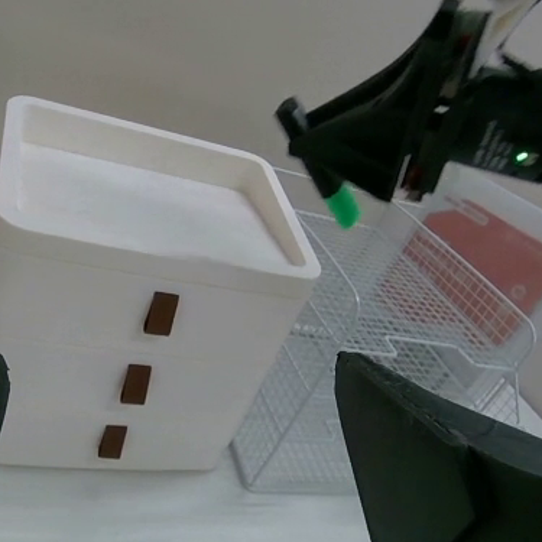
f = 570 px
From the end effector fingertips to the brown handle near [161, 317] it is 29 centimetres.
